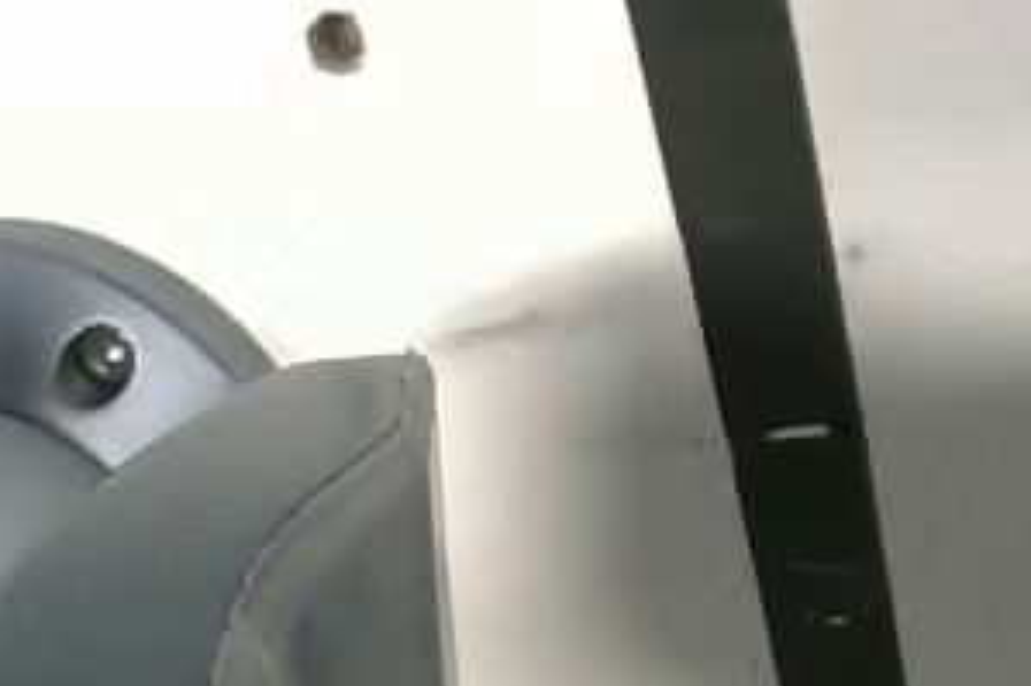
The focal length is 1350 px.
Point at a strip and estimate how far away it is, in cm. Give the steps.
Position in the image: (753, 322)
Opposite edges: (703, 336), (841, 307)
Apparent span = sqrt((841 - 703)^2 + (336 - 307)^2) = 141 px
Actual span: about 2.0 cm
Distance = focal length * actual span / apparent span = 1350 * 2.0 / 141 = 19.1 cm
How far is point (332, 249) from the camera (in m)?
0.205
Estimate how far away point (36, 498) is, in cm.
19.6
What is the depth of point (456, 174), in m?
0.194
